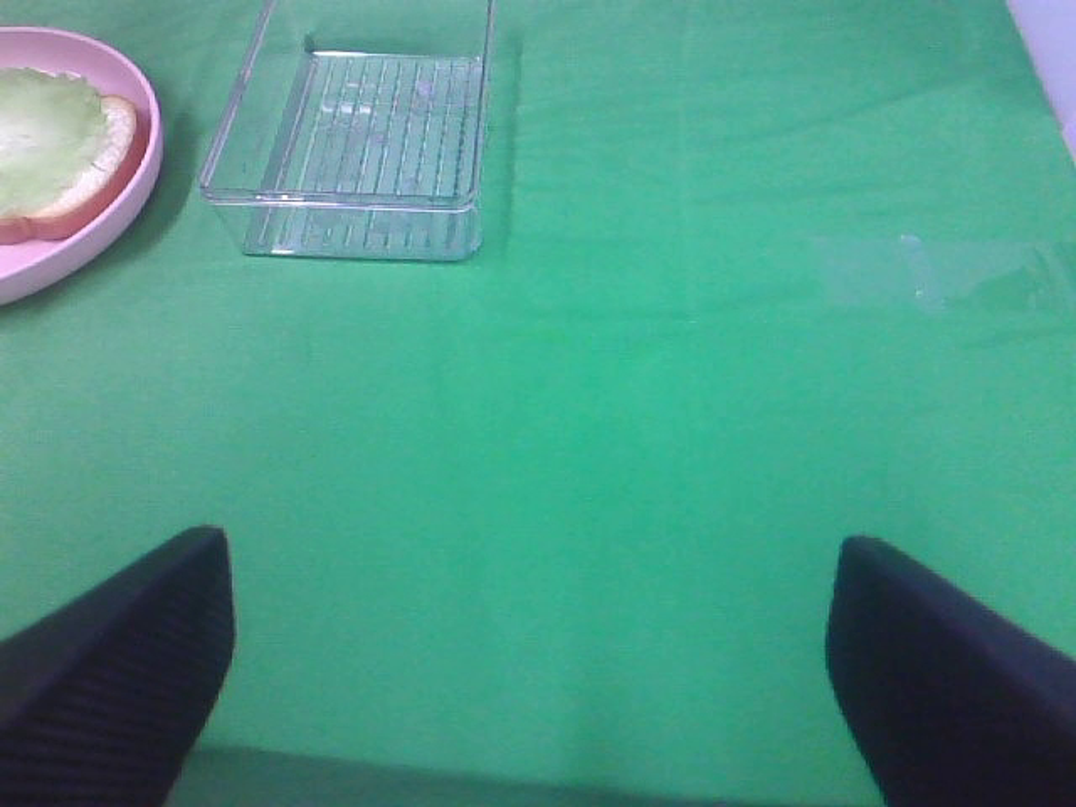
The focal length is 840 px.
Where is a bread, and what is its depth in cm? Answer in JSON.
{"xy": [91, 192], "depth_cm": 42.5}
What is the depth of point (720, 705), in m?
0.31
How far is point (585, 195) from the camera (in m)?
0.46
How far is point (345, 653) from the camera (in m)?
0.32
